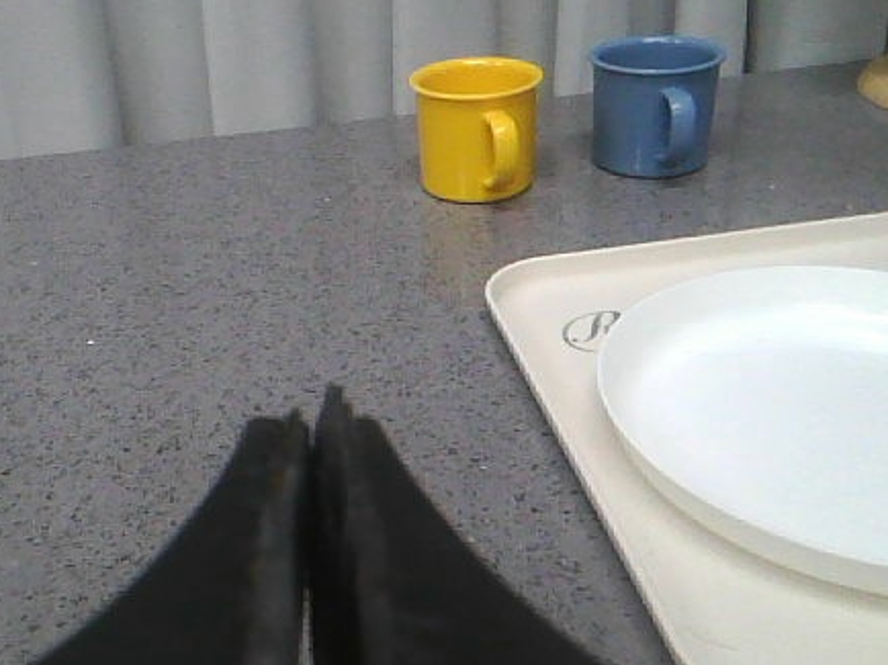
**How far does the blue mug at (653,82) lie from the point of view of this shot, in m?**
0.564 meters.

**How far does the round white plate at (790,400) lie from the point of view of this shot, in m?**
0.386 meters.

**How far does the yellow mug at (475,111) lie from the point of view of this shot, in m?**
0.553 meters.

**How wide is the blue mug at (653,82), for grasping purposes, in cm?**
6.6 centimeters.

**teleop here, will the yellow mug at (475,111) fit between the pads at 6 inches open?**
Yep.

